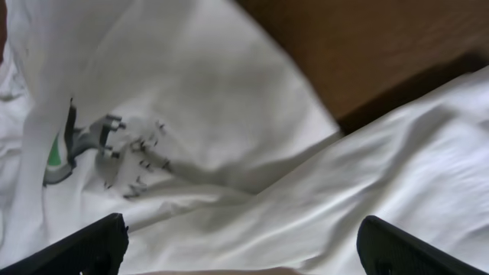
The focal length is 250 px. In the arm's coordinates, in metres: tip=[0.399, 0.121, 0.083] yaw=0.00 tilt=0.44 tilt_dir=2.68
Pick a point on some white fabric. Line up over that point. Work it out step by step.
White fabric: at (403, 172)
Going straight down, the gripper lands at: (293, 157)
Offset right in the image ≈ 0.068 m
Offset up in the image ≈ 0.000 m
Image right, in the arm's axes = (cos(yaw), sin(yaw)) = (cos(0.00), sin(0.00)) = (1.000, 0.000)
Image up, in the arm's axes = (-sin(yaw), cos(yaw)) = (0.000, 1.000)
Move = offset right * image right + offset up * image up = 0.068 * (1.000, 0.000) + 0.000 * (0.000, 1.000) = (0.068, 0.000) m
Target = tip + move = (0.399, 0.121) + (0.068, 0.000) = (0.467, 0.121) m
Distance to move = sqrt(0.068^2 + 0.000^2) = 0.068 m
Lined up before the move (within 0.02 m)? 0.068 >= 0.02, so no
